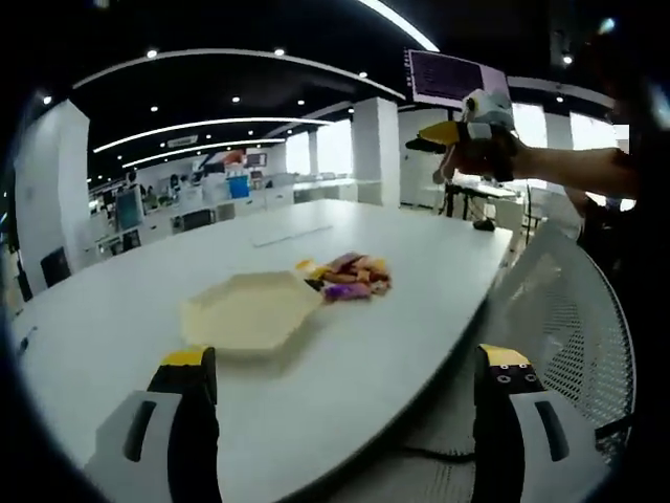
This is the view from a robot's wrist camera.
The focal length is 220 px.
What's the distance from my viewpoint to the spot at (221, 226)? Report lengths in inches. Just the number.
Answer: 36.9
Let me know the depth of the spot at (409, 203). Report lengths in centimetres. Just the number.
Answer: 526.7
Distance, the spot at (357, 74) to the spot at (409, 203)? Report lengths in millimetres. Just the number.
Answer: 3352
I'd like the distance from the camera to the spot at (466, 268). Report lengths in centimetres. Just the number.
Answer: 43.4
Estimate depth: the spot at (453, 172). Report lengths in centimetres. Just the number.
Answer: 23.2
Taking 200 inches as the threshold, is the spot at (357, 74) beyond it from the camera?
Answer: No.
